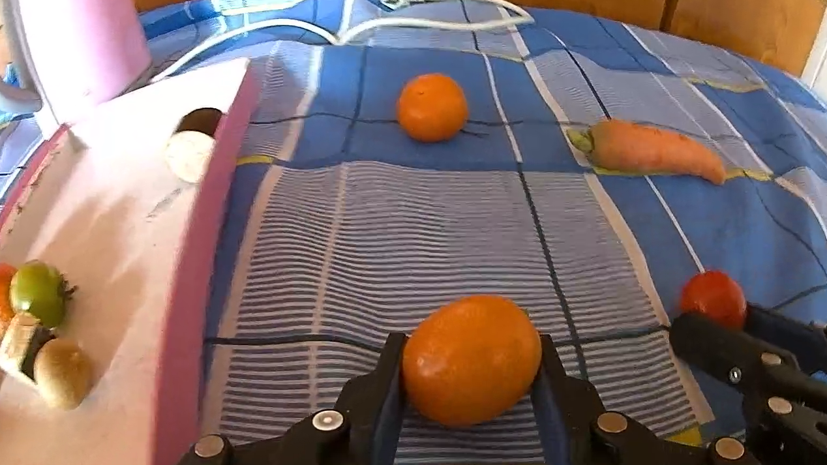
In the camera's image, would moving the carrot straight to the right head it toward the orange seen at (x=471, y=359)?
(A) no
(B) yes

(A) no

Is the pixel column number of the carrot higher than that of the image's centre column?
(A) no
(B) yes

(B) yes

Turn the image a quarter turn counterclockwise. Which of the orange seen at (x=471, y=359) or the carrot would then be further right?
(A) the carrot
(B) the orange

(B) the orange

Does the part of the pink tray seen at (x=197, y=267) lie within pixel columns 0 to width / 2?
(A) yes
(B) no

(A) yes

